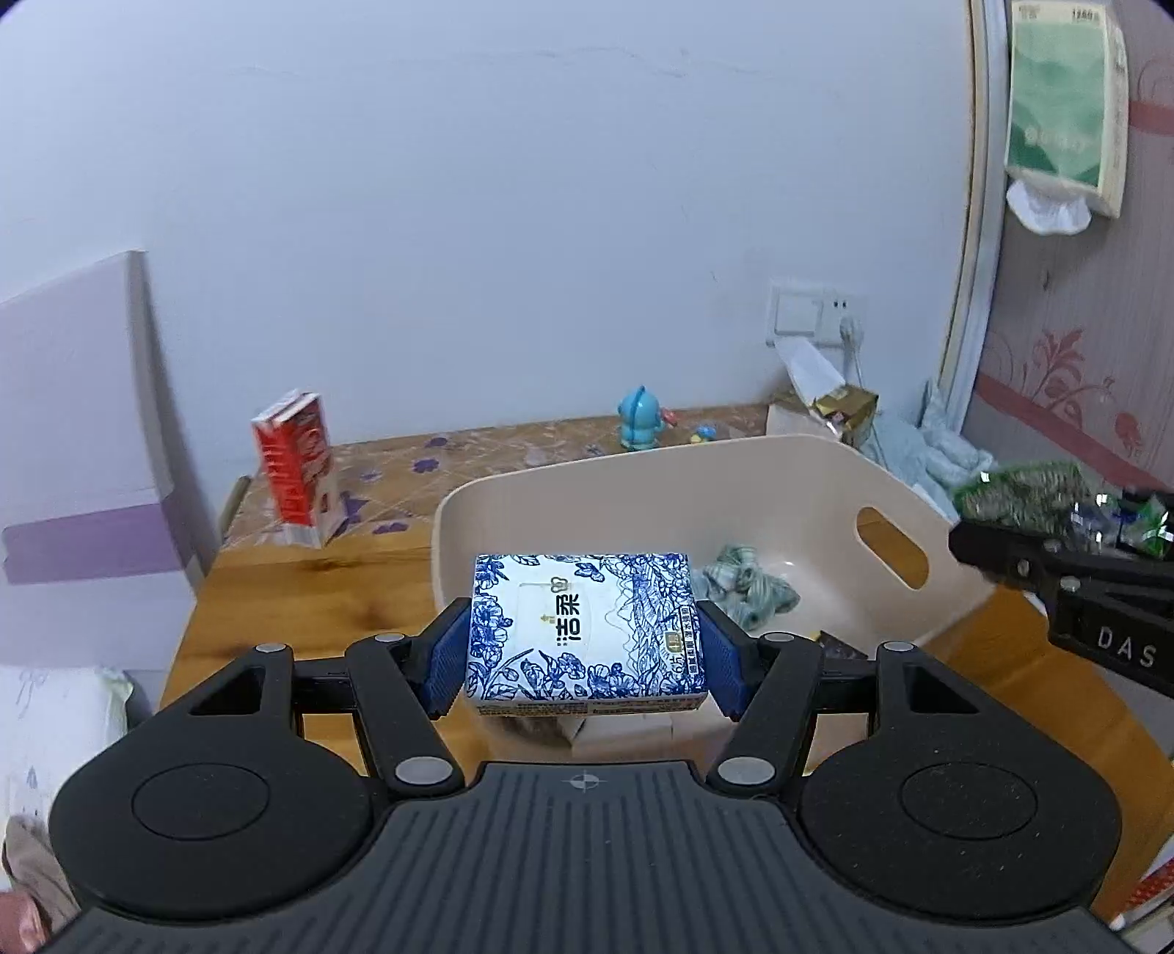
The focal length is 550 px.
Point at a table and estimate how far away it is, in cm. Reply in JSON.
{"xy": [309, 595], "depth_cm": 39.6}
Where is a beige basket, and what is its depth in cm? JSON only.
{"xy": [844, 478], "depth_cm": 37.2}
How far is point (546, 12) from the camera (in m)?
0.40
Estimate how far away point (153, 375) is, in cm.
46.3
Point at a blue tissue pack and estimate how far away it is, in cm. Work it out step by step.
Location: (584, 633)
Edge pixels: (470, 636), (698, 635)
Size in pixels = √((698 − 470)² + (636 − 635)²) = 228 px
True size ≈ 5.6 cm
Distance = focal length × true size / size in pixels = 550 × 5.6 / 228 = 13.5 cm
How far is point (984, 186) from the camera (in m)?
0.59
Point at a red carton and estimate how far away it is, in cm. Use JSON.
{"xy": [298, 459], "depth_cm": 40.2}
